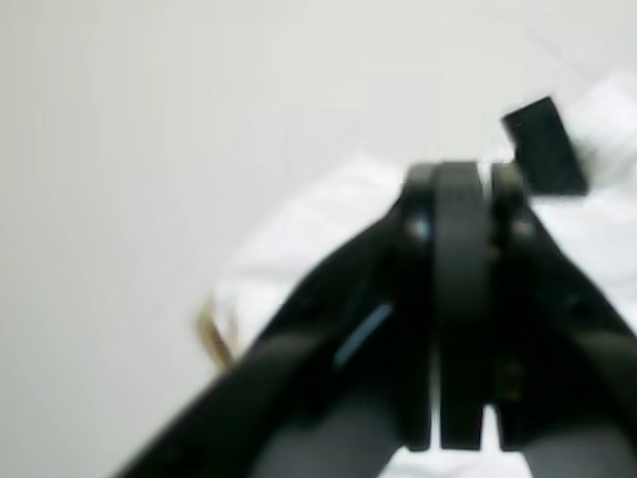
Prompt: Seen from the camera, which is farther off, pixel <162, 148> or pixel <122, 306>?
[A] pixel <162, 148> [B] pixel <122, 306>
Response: [A]

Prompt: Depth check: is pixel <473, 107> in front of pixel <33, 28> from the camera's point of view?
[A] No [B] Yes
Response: [B]

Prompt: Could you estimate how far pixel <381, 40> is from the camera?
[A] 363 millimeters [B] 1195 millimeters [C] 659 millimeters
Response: [A]

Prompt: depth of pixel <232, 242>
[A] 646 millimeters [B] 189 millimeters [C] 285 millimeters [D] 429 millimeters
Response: [C]

